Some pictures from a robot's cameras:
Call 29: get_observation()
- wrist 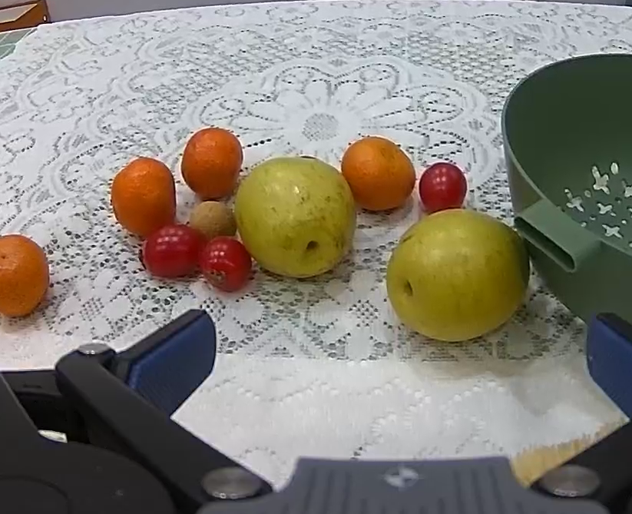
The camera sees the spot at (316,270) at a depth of 0.293 metres.
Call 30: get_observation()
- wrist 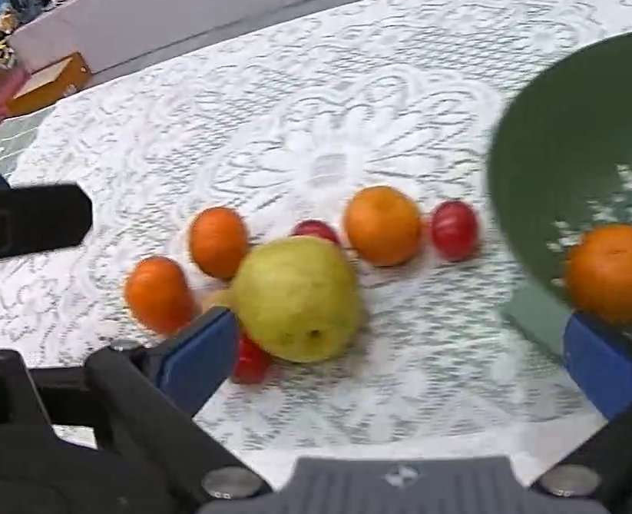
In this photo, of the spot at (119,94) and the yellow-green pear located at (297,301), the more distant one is the spot at (119,94).
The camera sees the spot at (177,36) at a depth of 1.911 metres.
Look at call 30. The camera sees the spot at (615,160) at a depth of 0.287 metres.
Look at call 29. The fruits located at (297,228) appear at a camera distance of 0.278 metres.
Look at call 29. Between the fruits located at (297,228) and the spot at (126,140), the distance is 0.234 metres.
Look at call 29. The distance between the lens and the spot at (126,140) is 0.444 metres.
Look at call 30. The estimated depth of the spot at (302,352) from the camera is 0.273 metres.
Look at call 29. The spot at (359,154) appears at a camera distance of 0.333 metres.
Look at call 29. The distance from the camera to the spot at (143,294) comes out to 0.318 metres.
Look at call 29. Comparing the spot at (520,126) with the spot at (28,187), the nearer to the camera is the spot at (520,126).
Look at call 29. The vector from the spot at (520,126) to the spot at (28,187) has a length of 0.360 metres.
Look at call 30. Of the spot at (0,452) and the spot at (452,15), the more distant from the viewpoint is the spot at (452,15).
